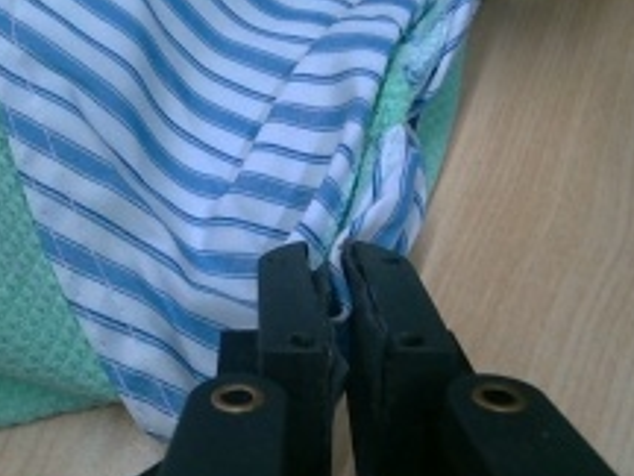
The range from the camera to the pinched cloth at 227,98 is 13.9cm.
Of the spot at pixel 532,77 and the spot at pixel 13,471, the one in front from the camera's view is the spot at pixel 13,471.
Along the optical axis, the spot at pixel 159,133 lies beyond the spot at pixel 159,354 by 2.4cm.
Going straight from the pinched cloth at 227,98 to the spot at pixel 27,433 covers 7.9cm.
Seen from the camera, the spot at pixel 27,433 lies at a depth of 11.3cm.
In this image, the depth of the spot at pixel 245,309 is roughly 10.7cm.
